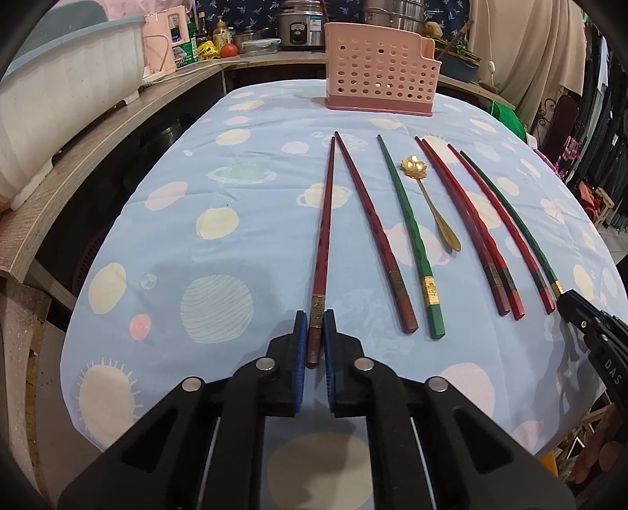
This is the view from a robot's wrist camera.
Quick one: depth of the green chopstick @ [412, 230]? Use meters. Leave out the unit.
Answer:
0.168
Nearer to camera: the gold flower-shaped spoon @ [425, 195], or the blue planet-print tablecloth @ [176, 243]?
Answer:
blue planet-print tablecloth
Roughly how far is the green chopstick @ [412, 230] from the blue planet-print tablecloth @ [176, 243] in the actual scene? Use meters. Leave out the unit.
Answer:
0.178
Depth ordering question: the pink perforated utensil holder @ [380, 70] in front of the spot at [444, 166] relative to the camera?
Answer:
no
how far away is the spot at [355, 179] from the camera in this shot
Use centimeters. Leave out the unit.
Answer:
20.5
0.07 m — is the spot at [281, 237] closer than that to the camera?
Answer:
no
